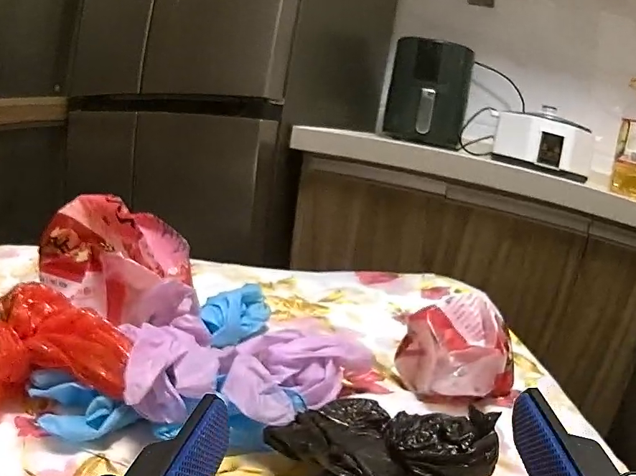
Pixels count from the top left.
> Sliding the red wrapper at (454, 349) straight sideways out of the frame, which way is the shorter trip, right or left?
right
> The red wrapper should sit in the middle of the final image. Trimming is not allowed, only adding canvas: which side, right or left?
right
